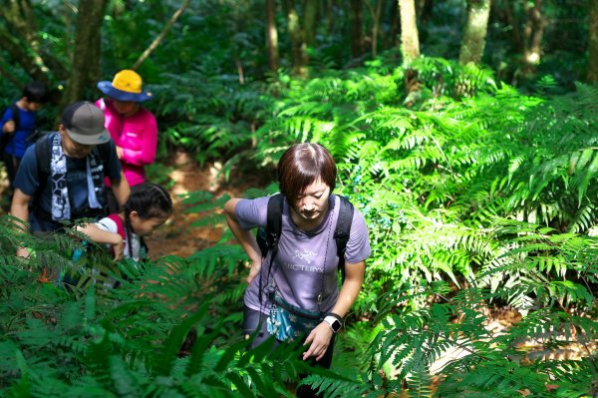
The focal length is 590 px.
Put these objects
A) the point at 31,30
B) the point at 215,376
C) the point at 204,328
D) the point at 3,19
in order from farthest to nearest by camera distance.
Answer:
the point at 3,19 → the point at 31,30 → the point at 204,328 → the point at 215,376

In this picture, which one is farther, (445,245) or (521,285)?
(445,245)

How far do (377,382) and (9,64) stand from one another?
1209 cm

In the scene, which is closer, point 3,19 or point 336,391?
point 336,391

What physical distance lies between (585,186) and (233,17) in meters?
12.3

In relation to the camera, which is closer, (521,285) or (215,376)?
(215,376)

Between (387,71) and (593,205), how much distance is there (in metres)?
4.64

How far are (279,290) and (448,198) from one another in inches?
99.7

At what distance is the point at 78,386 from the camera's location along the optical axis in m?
1.60

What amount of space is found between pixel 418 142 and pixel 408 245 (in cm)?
114

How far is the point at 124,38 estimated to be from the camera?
12352mm

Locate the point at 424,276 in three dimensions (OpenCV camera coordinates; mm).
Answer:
(1017, 632, 4797)

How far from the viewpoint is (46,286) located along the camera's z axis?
2.57m

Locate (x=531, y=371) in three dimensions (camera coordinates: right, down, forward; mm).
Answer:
(1057, 783, 2682)

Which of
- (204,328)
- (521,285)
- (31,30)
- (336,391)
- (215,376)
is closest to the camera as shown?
(215,376)

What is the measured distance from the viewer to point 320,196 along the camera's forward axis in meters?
2.95

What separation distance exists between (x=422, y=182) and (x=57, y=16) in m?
15.1

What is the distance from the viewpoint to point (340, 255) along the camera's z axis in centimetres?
323

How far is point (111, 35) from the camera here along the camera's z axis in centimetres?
1302

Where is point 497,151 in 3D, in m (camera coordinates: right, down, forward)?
(1.60, -0.39, 4.76)

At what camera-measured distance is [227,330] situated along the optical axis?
5242 mm

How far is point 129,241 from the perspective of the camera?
3.98 metres

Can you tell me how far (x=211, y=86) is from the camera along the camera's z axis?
10734 millimetres
